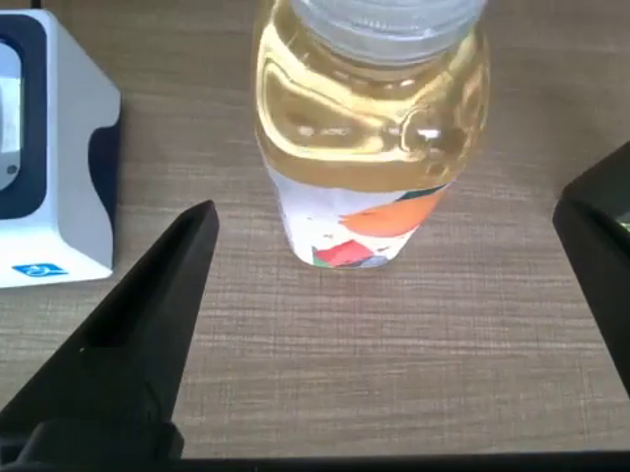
Of pixel (22, 24) and pixel (486, 171), the one in front from the camera's view is pixel (22, 24).
The camera sees pixel (503, 91) at a depth of 25.8 cm.
Pixel (587, 135) has a depth from the camera of 24.9 cm.
